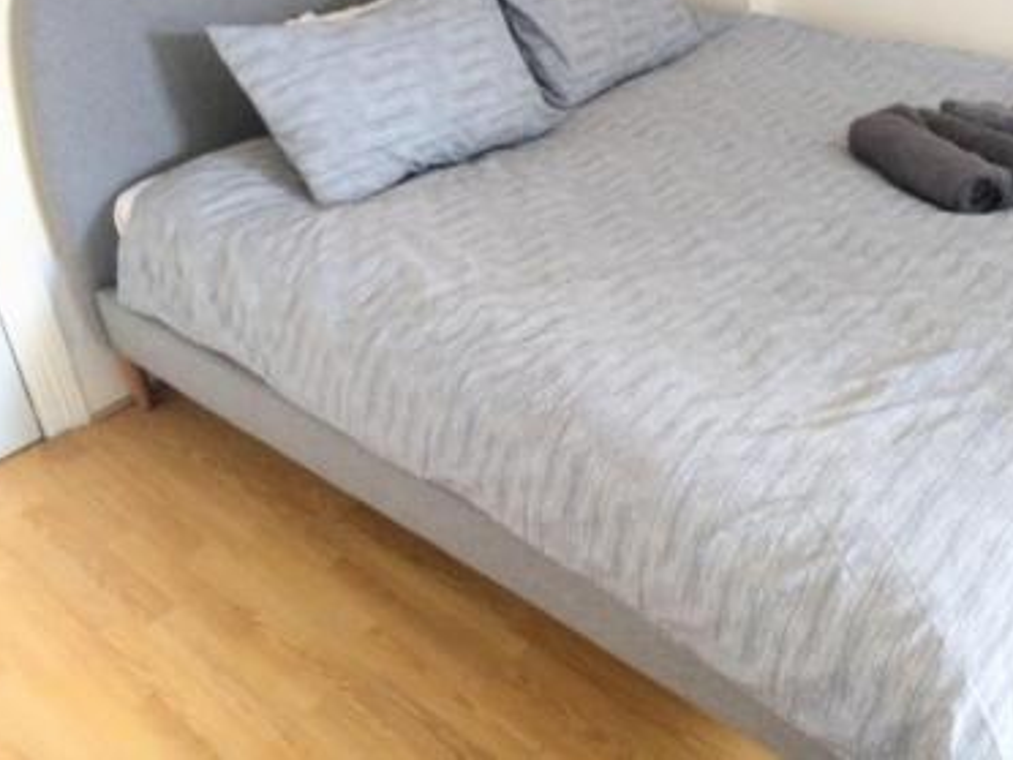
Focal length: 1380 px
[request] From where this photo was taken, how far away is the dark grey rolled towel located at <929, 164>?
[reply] 8.3 ft.
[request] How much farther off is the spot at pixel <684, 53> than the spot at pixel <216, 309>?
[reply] 2.7 ft.
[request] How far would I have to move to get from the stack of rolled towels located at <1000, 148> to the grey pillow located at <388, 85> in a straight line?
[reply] 3.8 ft.
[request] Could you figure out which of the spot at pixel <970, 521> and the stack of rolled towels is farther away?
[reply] The stack of rolled towels.
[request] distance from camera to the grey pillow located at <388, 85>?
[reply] 8.6 ft.
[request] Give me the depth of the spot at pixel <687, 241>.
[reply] 7.9 ft.
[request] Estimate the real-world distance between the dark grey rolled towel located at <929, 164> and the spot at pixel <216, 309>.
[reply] 4.3 ft.
